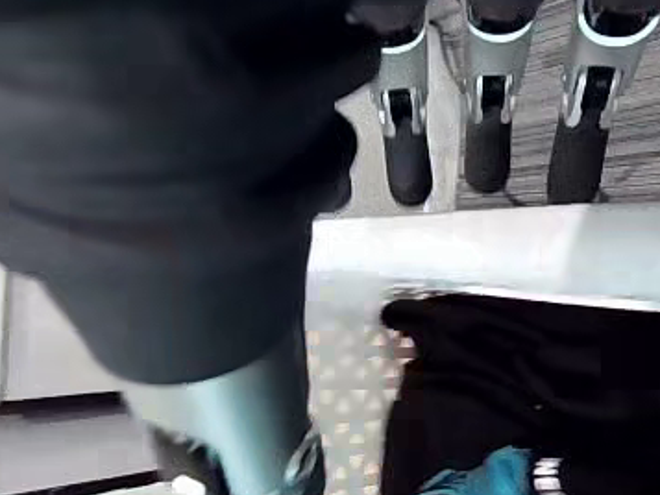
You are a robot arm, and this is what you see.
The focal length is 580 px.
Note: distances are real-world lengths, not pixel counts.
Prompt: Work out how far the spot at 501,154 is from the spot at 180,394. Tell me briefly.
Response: They're about 4.2 in apart.

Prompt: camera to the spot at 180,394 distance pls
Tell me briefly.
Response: Its depth is about 3.2 in.

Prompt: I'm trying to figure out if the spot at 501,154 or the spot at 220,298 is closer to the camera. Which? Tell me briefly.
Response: The closer one is the spot at 220,298.

